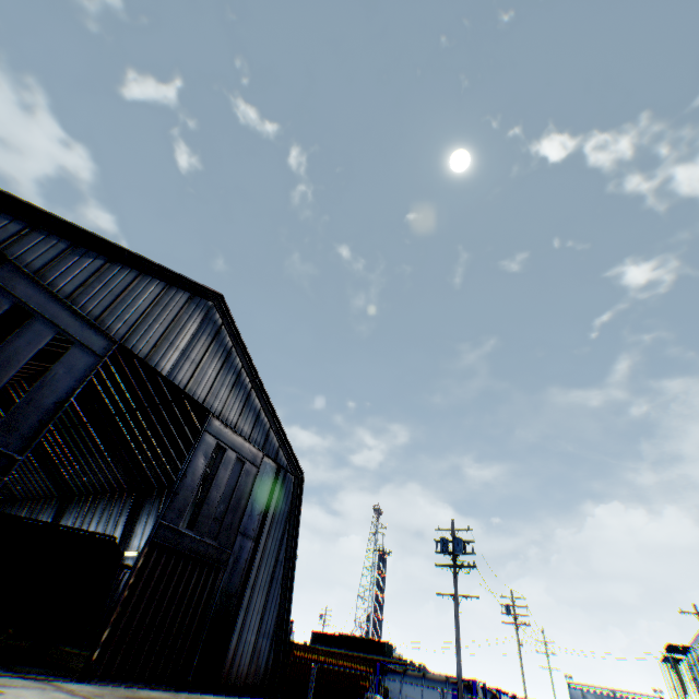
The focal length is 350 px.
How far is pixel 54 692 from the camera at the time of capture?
30.0ft

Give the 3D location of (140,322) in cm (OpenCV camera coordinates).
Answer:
(-986, -126, 1647)

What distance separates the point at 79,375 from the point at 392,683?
27881mm

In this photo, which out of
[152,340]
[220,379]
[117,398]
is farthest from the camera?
[117,398]

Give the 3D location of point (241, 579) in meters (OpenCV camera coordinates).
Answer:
(-5.56, 11.87, 18.05)

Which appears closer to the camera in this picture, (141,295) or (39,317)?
(39,317)

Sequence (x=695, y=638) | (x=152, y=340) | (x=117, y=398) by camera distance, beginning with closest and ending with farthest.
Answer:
(x=152, y=340) → (x=117, y=398) → (x=695, y=638)

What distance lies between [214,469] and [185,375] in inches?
201

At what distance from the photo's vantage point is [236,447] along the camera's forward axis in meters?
19.5

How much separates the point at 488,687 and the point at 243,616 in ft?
80.0

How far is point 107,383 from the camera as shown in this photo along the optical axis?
28.1m

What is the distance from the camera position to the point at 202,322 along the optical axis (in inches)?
776

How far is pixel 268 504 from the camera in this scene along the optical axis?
67.7 ft

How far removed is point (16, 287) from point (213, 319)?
8875 millimetres

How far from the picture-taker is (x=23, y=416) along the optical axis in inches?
467

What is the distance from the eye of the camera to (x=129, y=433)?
29.4m

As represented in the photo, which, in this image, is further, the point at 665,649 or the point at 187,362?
the point at 665,649

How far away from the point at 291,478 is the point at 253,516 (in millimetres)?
3869

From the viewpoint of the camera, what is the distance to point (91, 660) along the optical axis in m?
11.9

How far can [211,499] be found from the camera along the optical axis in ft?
57.1

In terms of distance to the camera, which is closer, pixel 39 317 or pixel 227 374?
pixel 39 317

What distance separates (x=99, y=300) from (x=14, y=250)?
10.2ft

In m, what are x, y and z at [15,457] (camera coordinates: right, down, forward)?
(-10.94, 3.53, 11.46)
